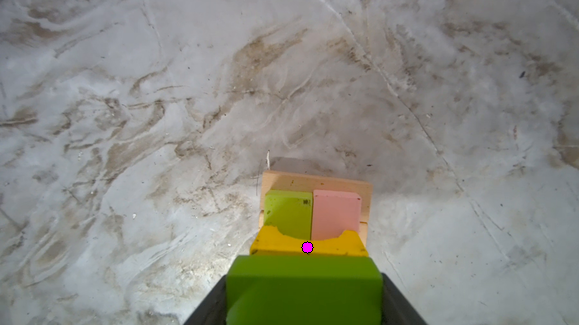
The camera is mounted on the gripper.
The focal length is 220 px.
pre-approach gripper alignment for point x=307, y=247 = right: 0.3 cm and up: 0.3 cm
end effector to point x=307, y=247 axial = 1.7 cm
